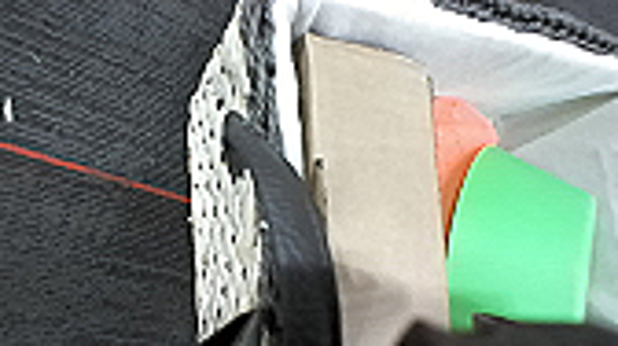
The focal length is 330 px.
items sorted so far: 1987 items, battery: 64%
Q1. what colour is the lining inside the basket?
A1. white

Q2. depth check: pixel (97, 322) vs pixel (384, 296), which is farther
A2. pixel (97, 322)

Q3. Distance, the cardboard box at pixel (377, 185) to the basket at pixel (222, 185), in centimeters? Round it. Write numbers in words.
A3. nine centimetres

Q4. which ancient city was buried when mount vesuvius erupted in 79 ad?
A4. pompeii was buried by the eruption, along with nearby herculaneum.

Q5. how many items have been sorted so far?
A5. 1987 items

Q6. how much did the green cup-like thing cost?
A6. i can't tell its price from a photo.

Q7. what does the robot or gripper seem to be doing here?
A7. picking or placing items in a basket

